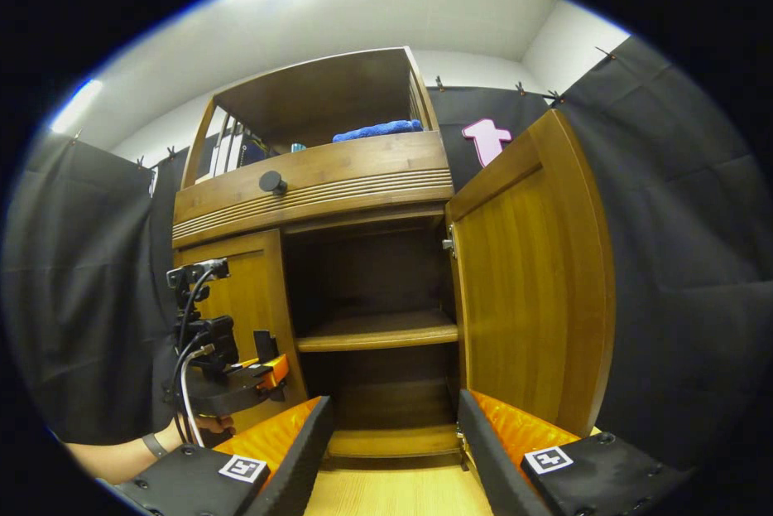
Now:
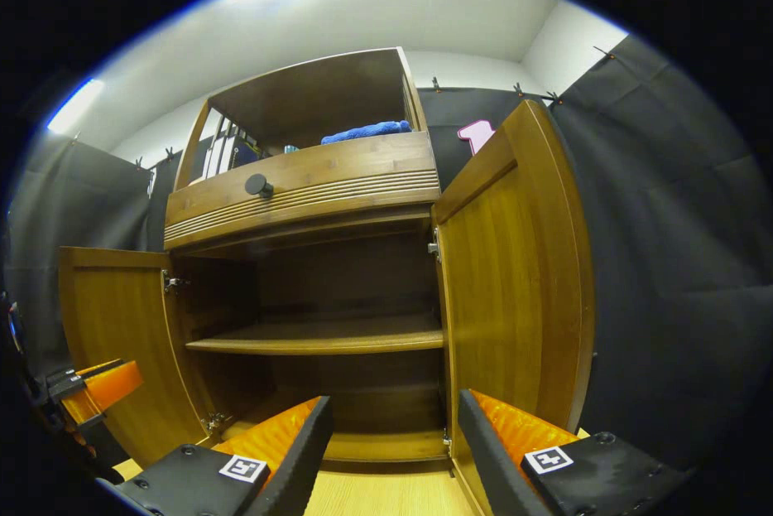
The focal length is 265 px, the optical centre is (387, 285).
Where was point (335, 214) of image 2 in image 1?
[349, 211]
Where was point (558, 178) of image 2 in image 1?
[582, 181]
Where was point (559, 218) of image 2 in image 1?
[582, 216]
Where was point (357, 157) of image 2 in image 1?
[371, 155]
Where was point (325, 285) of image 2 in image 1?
[334, 282]
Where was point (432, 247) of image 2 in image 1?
[447, 243]
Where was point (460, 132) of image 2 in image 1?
[465, 131]
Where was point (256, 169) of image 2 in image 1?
[269, 166]
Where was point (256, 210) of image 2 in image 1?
[269, 208]
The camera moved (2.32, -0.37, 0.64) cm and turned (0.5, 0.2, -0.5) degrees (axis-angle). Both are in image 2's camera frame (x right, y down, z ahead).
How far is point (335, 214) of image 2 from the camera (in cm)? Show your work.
In image 1: (349, 211)
Lens distortion: too large to triangulate
Depth ~ 40.8 cm
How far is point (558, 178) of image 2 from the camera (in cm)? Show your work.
In image 1: (582, 181)
Lens distortion: too large to triangulate
Depth ~ 9.7 cm
